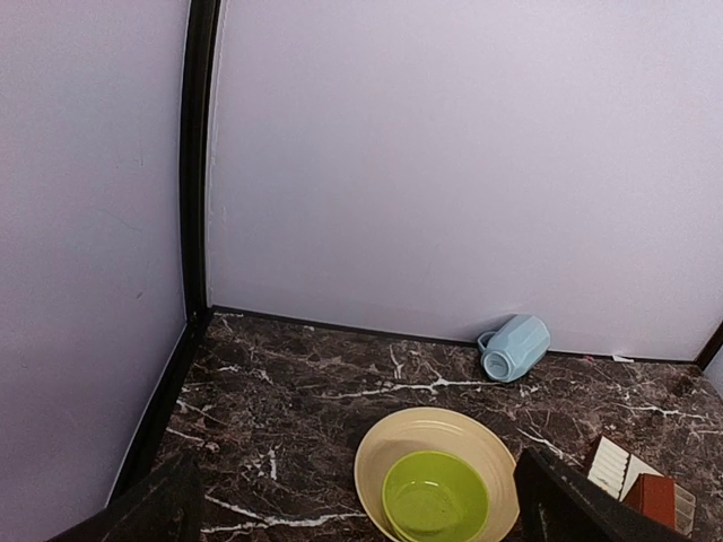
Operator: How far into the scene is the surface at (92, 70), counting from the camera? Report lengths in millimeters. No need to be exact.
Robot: The depth is 232 millimeters.
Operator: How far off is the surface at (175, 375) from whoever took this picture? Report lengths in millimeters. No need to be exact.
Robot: Estimated at 465 millimeters.
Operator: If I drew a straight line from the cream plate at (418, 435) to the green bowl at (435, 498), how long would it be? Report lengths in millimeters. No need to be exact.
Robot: Around 94 millimeters, point to point.
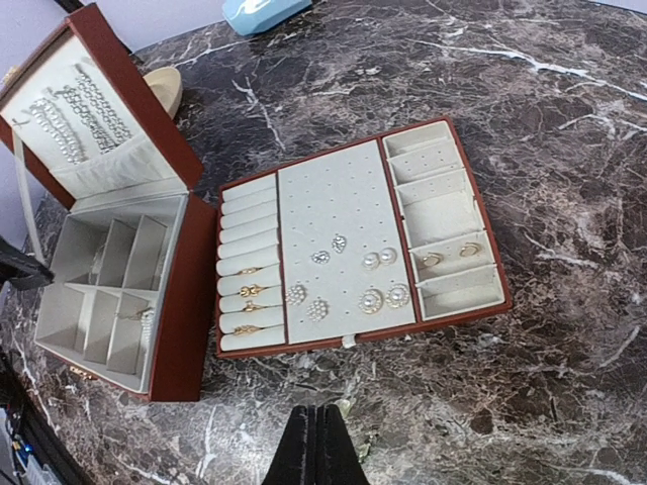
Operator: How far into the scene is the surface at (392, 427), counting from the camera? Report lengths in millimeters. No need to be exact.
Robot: The depth is 207 millimeters.
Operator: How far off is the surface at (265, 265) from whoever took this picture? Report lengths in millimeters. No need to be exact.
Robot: Estimated at 266 millimeters.
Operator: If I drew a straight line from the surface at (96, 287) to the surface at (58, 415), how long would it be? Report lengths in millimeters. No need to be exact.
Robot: Around 215 millimeters, point to point.
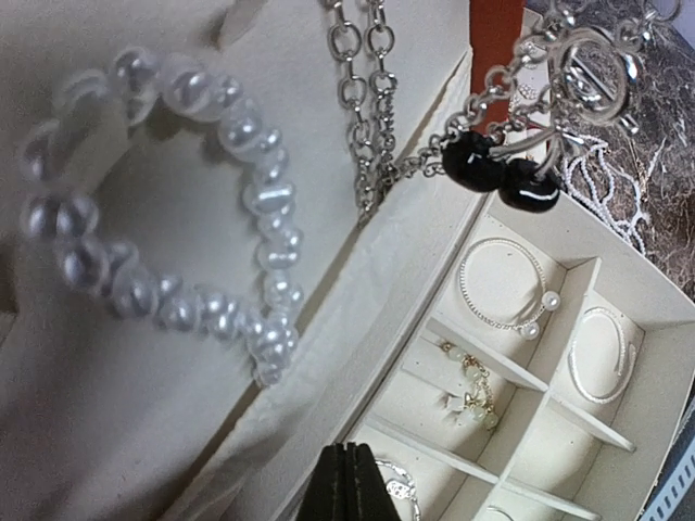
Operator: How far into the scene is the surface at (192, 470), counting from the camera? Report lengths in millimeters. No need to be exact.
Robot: The depth is 80 millimeters.
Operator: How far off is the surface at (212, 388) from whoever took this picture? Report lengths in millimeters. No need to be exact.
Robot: Estimated at 72 millimeters.
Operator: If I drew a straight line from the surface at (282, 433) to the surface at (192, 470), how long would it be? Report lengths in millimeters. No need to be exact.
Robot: Around 39 millimeters, point to point.
